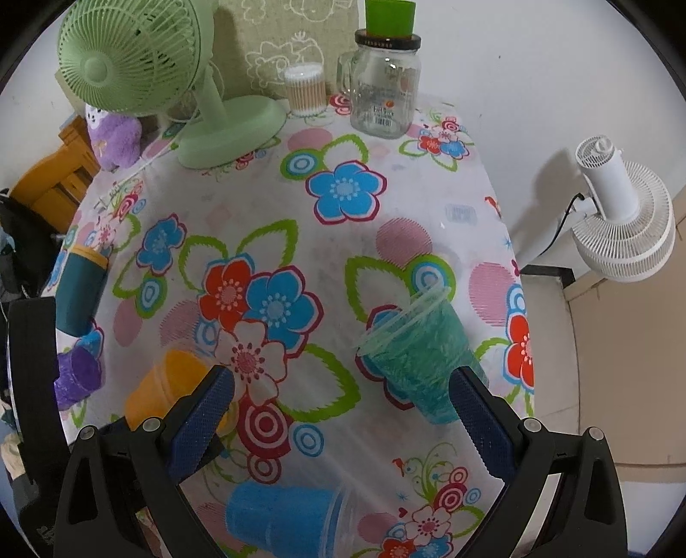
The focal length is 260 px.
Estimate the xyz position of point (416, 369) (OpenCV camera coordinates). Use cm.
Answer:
(4.4, 4.4, 14.6)

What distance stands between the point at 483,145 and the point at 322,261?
1.508ft

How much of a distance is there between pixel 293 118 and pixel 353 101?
0.10m

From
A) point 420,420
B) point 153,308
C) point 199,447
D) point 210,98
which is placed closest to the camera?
point 199,447

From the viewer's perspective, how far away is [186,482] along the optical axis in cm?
16.6

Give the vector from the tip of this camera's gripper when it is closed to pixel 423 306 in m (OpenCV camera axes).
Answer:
(0.048, -0.029, 0.023)

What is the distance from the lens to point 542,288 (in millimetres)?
985

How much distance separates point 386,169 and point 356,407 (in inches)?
9.74

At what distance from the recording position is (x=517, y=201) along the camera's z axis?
0.57 m

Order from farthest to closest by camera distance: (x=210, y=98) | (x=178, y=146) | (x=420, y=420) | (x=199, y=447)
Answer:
(x=178, y=146)
(x=210, y=98)
(x=420, y=420)
(x=199, y=447)

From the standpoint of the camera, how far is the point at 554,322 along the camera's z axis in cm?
92.9

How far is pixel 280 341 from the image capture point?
21.2cm

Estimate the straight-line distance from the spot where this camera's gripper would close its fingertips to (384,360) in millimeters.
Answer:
36

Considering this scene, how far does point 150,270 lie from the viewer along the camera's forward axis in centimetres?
24.3

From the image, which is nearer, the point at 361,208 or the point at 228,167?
the point at 361,208

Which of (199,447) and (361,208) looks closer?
(199,447)

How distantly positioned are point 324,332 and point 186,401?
0.14 meters

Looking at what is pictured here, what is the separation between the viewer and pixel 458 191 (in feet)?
0.86

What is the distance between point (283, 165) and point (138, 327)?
248 mm

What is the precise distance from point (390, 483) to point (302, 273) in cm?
19.5

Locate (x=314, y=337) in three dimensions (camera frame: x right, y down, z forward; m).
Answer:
(-0.021, 0.036, 0.212)

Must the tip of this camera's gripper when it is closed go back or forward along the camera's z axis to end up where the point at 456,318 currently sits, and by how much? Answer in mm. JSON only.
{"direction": "forward", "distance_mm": 25}

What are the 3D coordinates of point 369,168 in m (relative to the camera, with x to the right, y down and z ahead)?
(0.033, -0.143, 0.277)

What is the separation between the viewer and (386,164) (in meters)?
0.28

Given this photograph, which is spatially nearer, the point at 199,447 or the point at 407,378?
the point at 199,447

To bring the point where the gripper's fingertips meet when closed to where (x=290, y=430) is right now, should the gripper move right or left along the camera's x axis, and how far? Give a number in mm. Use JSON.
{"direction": "left", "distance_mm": 40}

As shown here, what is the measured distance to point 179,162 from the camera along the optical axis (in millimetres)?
308
